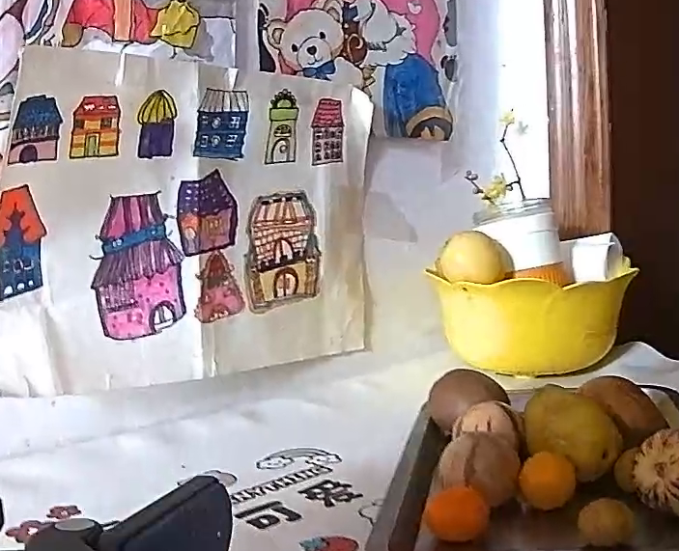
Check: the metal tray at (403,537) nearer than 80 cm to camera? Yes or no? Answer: Yes.
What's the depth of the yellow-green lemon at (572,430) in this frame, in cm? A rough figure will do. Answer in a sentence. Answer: The yellow-green lemon at (572,430) has a depth from the camera of 40 cm.
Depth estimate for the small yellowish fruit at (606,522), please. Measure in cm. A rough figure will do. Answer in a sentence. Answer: The distance between the camera and the small yellowish fruit at (606,522) comes out to 32 cm.
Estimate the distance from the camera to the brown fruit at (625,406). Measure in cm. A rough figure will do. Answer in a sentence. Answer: The estimated depth of the brown fruit at (625,406) from the camera is 43 cm.
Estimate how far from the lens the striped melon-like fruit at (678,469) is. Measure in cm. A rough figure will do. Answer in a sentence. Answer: In this image, the depth of the striped melon-like fruit at (678,469) is roughly 33 cm.
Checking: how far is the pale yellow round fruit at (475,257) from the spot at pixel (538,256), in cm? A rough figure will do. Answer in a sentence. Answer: The pale yellow round fruit at (475,257) and the spot at pixel (538,256) are 7 cm apart.
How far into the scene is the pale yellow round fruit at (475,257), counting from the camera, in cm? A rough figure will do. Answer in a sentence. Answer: The pale yellow round fruit at (475,257) has a depth from the camera of 62 cm.
